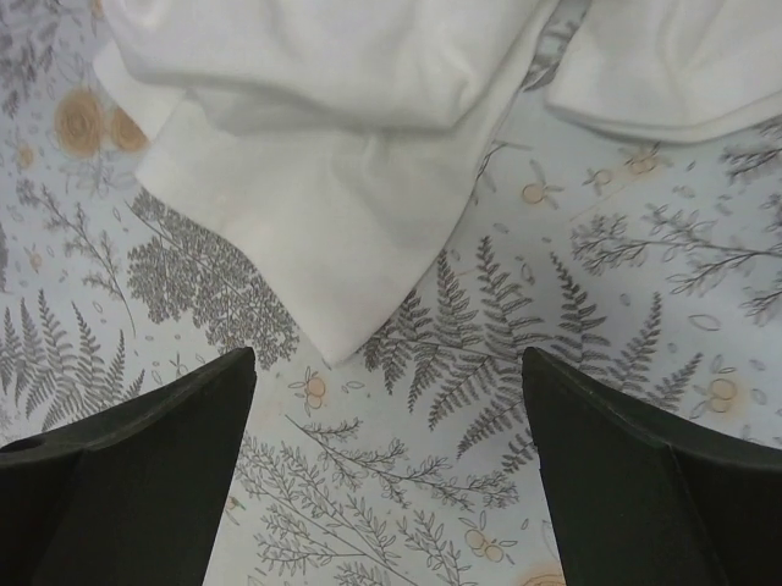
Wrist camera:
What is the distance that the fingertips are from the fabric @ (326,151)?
0.123 metres

